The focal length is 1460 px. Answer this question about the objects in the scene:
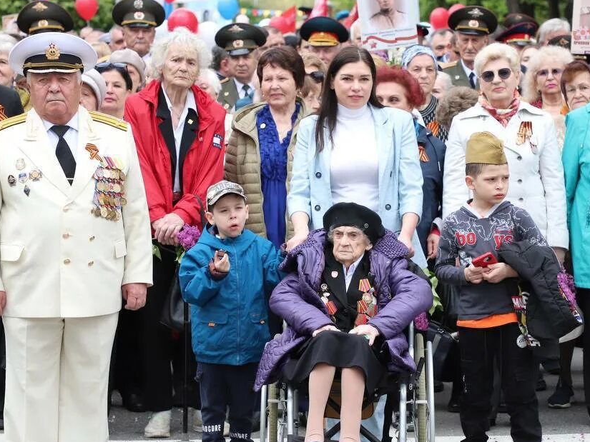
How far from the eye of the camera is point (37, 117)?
7.23m

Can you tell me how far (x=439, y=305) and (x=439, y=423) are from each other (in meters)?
0.89

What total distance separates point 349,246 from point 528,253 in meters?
0.92

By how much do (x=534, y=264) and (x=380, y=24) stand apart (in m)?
6.75

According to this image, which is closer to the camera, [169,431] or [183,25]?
[169,431]

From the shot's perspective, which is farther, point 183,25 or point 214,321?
point 183,25

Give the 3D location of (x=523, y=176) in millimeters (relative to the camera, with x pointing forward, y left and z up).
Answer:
(9028, -1411, 275)

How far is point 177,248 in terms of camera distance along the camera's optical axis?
9017 mm

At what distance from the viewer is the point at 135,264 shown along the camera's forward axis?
7.37 m

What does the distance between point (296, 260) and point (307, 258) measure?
0.08 meters

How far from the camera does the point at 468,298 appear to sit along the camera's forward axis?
300 inches

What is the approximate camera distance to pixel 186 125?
30.4 ft

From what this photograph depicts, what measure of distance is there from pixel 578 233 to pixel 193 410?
2799 mm

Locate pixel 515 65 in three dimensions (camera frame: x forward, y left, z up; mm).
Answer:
(9141, -1382, 975)

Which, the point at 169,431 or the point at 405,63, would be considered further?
the point at 405,63

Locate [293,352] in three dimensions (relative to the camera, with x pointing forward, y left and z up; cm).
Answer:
(727, 1, -65)

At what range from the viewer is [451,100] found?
10312 millimetres

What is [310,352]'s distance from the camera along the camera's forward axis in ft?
23.3

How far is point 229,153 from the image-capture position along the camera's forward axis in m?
9.34

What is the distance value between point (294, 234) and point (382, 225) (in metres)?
1.16

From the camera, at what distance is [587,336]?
9.26 meters

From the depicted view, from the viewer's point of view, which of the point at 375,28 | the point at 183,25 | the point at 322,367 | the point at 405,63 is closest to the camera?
the point at 322,367

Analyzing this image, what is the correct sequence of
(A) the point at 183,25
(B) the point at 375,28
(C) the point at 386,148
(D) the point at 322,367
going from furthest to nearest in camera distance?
1. (A) the point at 183,25
2. (B) the point at 375,28
3. (C) the point at 386,148
4. (D) the point at 322,367
